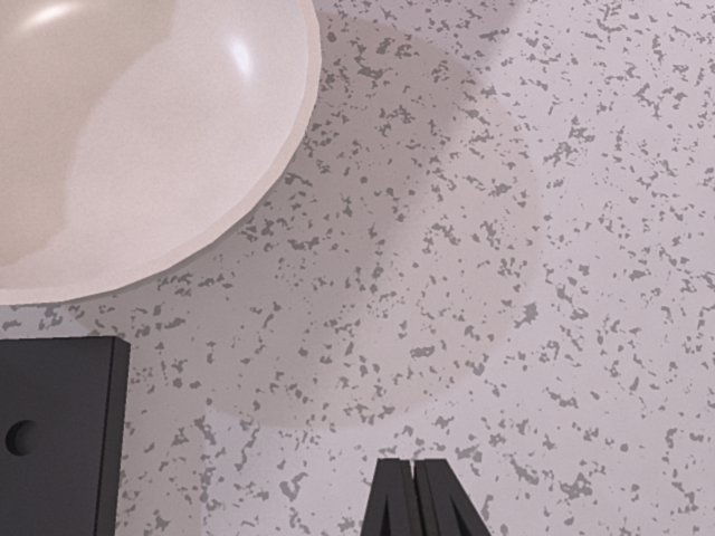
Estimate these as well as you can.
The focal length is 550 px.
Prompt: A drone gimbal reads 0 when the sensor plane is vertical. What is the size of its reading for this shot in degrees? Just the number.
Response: 71

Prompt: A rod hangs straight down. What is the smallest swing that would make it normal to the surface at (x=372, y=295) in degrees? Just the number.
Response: 0

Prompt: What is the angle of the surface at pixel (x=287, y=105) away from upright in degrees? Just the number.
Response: 37

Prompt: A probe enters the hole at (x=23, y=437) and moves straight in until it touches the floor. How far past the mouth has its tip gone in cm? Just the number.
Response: 0.4

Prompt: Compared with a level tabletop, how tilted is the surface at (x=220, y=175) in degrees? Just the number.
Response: 24

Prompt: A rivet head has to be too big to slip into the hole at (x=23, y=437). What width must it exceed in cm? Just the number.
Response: 0.7

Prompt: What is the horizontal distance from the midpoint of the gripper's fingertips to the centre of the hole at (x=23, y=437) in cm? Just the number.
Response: 7.8

